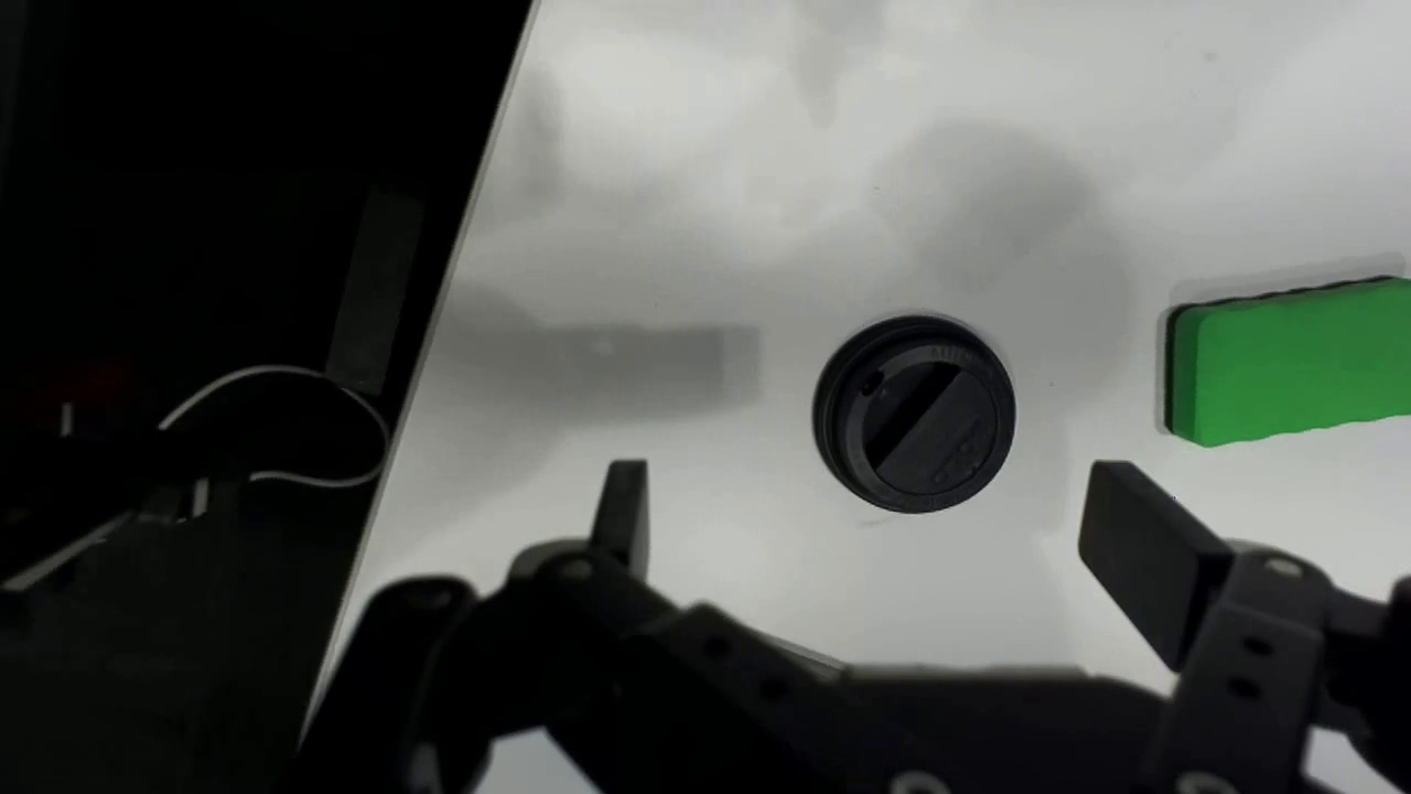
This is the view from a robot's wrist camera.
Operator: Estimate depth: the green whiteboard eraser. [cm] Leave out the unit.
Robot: 31.6
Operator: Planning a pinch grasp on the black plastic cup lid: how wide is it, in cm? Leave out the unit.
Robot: 7.5
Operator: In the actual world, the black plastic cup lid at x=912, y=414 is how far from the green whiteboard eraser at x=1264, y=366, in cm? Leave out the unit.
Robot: 14.3
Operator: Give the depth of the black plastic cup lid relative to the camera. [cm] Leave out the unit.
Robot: 30.2
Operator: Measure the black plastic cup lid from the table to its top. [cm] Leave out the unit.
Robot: 2.4
